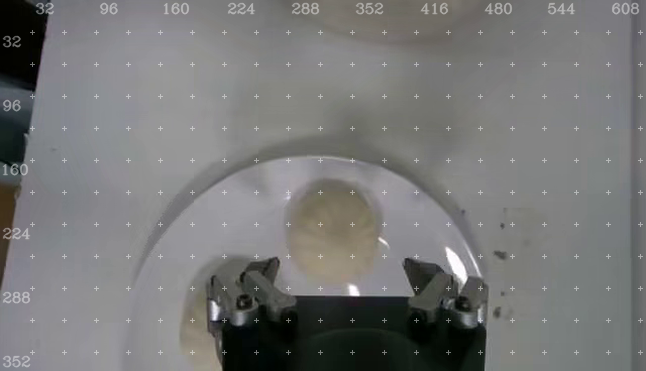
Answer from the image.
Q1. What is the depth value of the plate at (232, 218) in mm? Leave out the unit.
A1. 291

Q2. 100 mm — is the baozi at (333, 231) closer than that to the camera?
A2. No

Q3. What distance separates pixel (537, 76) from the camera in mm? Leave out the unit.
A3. 350

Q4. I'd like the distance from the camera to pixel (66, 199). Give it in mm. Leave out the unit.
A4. 283

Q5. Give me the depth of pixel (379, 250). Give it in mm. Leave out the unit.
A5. 313

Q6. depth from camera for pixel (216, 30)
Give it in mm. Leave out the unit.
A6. 312

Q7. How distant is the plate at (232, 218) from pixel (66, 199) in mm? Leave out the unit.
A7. 144

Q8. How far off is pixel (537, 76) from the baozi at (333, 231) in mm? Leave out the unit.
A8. 275

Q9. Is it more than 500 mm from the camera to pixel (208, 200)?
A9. No

